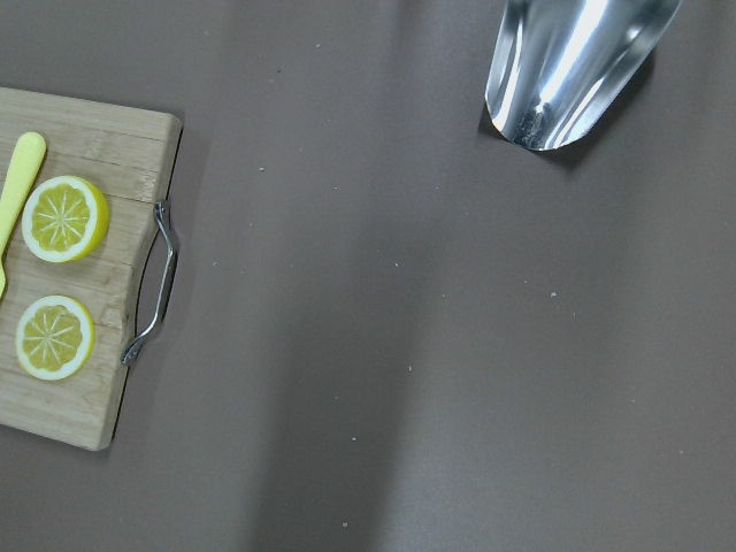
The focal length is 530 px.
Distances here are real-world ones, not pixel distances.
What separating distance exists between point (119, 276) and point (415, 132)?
229 millimetres

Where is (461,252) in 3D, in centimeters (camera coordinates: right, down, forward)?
(6.2, -1.5, 35.6)

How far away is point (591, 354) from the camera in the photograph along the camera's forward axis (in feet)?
1.114

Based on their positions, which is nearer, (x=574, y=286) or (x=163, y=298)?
(x=574, y=286)

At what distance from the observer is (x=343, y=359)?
362 millimetres

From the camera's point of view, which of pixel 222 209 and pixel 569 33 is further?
pixel 222 209

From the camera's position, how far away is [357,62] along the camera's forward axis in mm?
376

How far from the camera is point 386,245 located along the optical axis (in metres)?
0.363

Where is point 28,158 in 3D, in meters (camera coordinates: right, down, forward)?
(-0.245, -0.084, 0.381)

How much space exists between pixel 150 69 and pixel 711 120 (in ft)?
1.284

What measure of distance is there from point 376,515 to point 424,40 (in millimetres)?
324

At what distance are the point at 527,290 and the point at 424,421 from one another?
0.109m

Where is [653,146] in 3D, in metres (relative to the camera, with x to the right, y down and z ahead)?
(0.183, -0.082, 0.343)

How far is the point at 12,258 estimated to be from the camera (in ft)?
1.258

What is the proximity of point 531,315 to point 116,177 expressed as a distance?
30.2cm

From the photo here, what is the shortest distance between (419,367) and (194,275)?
0.172 metres

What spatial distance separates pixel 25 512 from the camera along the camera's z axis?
387 mm

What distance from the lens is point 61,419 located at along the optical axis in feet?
1.214

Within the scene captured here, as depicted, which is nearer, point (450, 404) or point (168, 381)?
point (450, 404)

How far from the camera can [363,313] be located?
36.2 centimetres

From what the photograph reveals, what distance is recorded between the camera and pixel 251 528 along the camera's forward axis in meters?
0.363
